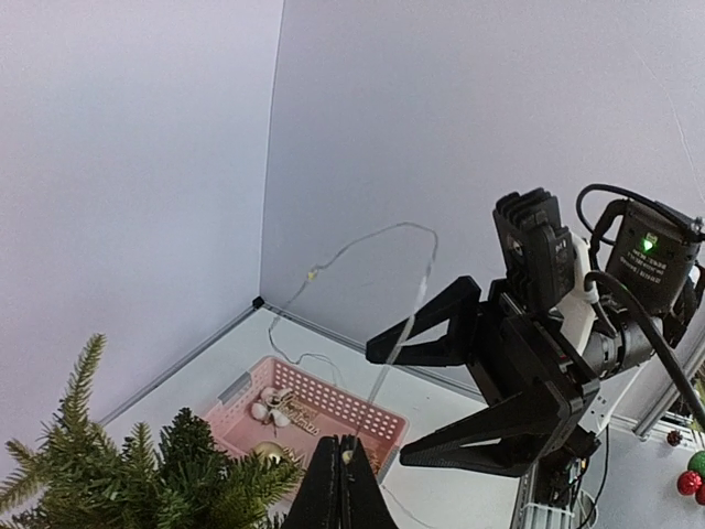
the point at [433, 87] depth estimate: 23.9 in.
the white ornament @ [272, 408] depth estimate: 25.3 in.
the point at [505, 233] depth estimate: 6.9 in.
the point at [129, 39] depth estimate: 16.0 in.
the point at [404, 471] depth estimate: 22.8 in.
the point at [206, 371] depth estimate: 28.4 in.
